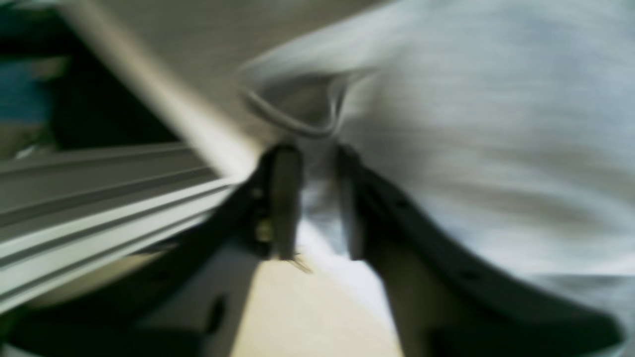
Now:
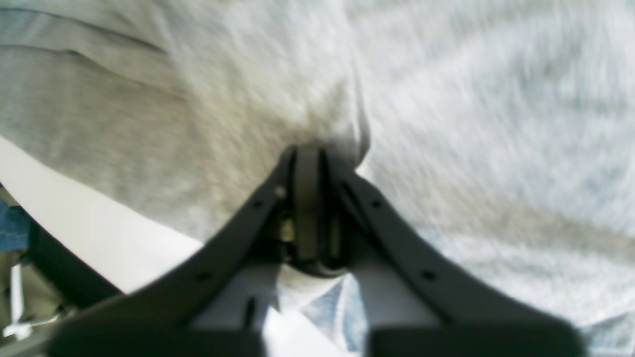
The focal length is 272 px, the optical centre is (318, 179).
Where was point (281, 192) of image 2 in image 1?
on the gripper
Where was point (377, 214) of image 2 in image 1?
on the gripper
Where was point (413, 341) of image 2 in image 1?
on the gripper
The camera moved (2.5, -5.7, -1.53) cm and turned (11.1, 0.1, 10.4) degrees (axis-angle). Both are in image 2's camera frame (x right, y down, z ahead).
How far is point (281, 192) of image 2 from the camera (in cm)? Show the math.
Match in image 1: it moves with the camera, so can't triangulate
Depth ≈ 9.0 cm
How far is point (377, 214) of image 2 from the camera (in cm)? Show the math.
Match in image 1: it moves with the camera, so can't triangulate
Depth ≈ 7.9 cm
